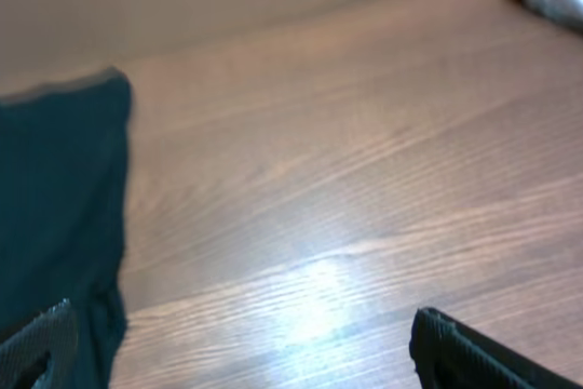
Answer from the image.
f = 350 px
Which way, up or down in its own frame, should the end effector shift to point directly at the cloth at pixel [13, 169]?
down
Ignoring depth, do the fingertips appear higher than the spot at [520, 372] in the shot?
yes
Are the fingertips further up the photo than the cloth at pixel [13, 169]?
no
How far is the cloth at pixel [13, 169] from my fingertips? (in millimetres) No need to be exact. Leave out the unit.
425
